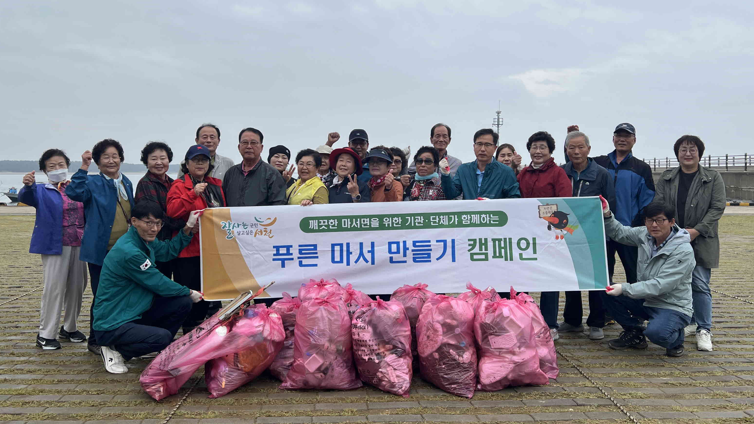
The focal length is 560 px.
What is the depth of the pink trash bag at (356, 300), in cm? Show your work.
Edge pixels: (348, 283), (365, 305)
Real span: about 20.7 cm
Apparent span = sqrt((365 - 348)^2 + (305 - 283)^2) = 28 px
Distance from the camera = focal length * real span / apparent span = 560 * 20.7 / 28 = 414.0 cm
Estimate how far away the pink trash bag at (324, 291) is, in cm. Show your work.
Edge pixels: (297, 292), (345, 289)
Real span: about 35.6 cm
Apparent span = sqrt((345 - 297)^2 + (292 - 289)^2) = 48 px
Distance from the camera = focal length * real span / apparent span = 560 * 35.6 / 48 = 415.3 cm
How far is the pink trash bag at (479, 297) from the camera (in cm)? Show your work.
Edge pixels: (495, 289), (474, 311)
Real span: about 22.9 cm
Apparent span = sqrt((495 - 474)^2 + (311 - 289)^2) = 30 px
Distance from the camera = focal length * real span / apparent span = 560 * 22.9 / 30 = 427.5 cm
